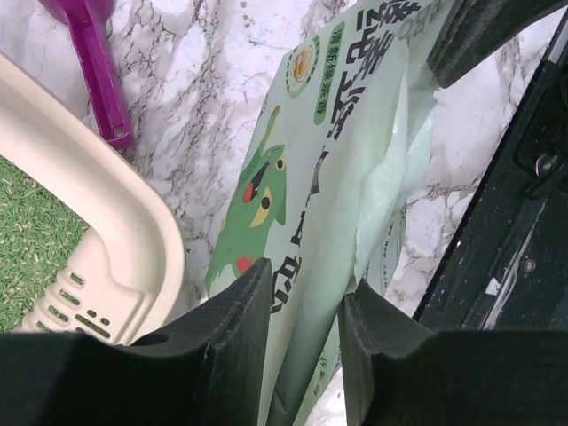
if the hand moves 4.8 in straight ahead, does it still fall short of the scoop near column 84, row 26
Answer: Yes
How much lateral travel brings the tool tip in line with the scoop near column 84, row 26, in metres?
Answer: Estimate: 0.188 m left.
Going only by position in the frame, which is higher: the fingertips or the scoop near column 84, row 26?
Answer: The scoop near column 84, row 26 is higher in the frame.
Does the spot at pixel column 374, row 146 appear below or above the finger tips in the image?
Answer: The spot at pixel column 374, row 146 appears above the finger tips in the image.
